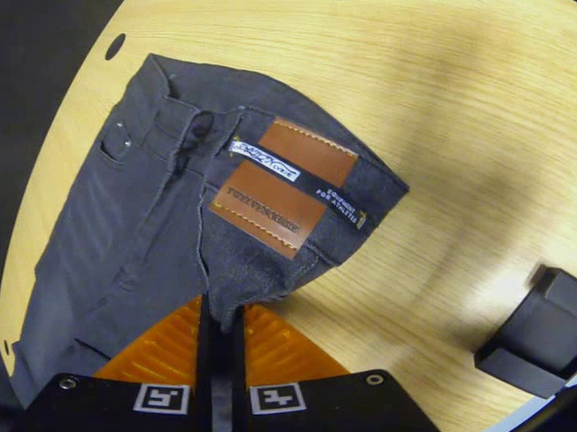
Q1. distance from camera to the point at (180, 165) (m)? Just the number.
A1. 0.190

Q2. Tell me how far into the scene the waist located at (173, 104) sits, measured from the camera. Answer in m. Just the number.
A2. 0.203

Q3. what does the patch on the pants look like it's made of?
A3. Brown leather or faux leather

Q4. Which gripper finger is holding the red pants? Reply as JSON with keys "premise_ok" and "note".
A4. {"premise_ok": false, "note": "The pants aren't red, they're dark grey-blue. The fabric is pinched between both orange fingers."}

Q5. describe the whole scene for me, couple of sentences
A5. A gripper with orange fingers is pinching part of a pair of dark jeans laid out on a light wood-grain table. The waistband is folded over so its inside label and a brown patch show. A black blocky object sits at the right edge, and the area past the table at upper left is dark.

